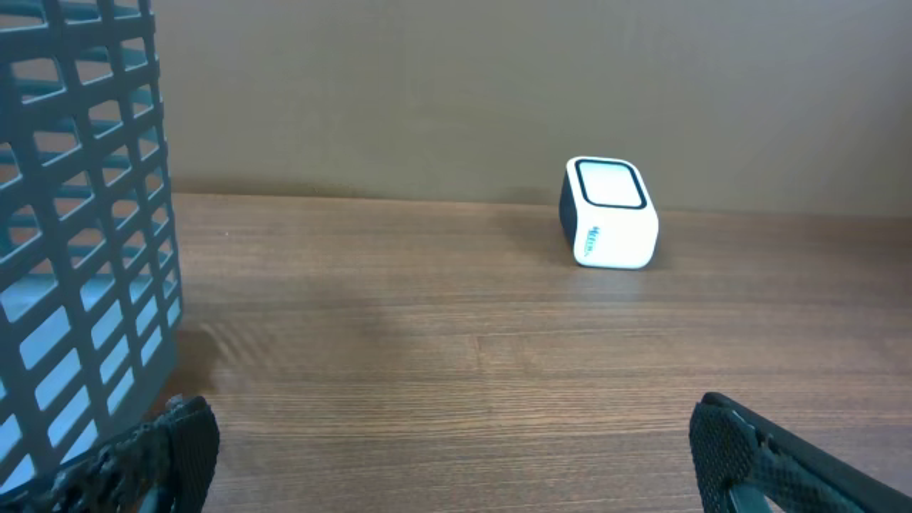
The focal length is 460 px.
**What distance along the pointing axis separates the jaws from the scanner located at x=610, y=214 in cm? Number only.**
38.5

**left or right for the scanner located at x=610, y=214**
right

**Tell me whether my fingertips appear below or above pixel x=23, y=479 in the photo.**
above

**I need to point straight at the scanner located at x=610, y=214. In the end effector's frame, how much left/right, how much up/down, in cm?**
right 16.1 and down 10.1

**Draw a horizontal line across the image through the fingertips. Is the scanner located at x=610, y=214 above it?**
yes

